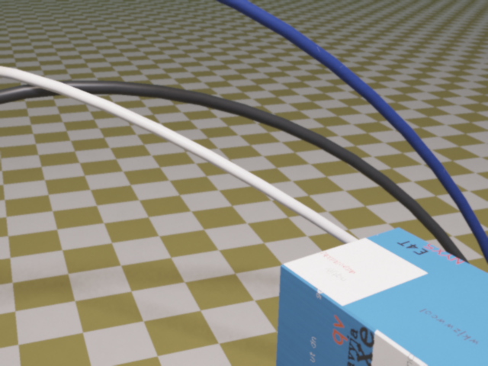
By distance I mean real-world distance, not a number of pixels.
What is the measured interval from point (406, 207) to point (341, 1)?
2370mm

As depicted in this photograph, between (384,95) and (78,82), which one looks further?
(384,95)

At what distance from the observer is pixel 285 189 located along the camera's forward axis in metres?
0.826

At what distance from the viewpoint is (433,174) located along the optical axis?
883 millimetres

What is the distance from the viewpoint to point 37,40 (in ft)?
5.721

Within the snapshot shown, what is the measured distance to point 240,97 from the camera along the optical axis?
4.056 feet

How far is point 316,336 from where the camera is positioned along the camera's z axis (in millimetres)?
241

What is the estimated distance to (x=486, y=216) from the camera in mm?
761

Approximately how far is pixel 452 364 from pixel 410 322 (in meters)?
0.023

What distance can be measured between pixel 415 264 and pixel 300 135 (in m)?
0.181

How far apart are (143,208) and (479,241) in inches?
17.38

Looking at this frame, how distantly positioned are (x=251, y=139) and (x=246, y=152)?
64 mm

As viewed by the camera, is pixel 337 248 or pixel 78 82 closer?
pixel 337 248

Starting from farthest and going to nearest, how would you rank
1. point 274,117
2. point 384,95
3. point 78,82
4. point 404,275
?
point 384,95 → point 274,117 → point 78,82 → point 404,275

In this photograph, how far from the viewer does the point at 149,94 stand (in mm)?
384

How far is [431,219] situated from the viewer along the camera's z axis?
0.449 meters

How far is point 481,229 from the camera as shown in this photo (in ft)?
1.337

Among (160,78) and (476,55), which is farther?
(476,55)

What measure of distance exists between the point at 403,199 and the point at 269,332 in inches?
6.78

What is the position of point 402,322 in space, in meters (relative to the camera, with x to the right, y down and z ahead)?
(0.052, 0.046, 0.216)

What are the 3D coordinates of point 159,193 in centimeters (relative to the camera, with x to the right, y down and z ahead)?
(-10.3, 1.3, 80.7)

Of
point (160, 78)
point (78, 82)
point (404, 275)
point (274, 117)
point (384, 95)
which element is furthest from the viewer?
point (160, 78)

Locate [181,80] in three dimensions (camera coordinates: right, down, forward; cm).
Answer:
(-12.8, -21.2, 135.8)
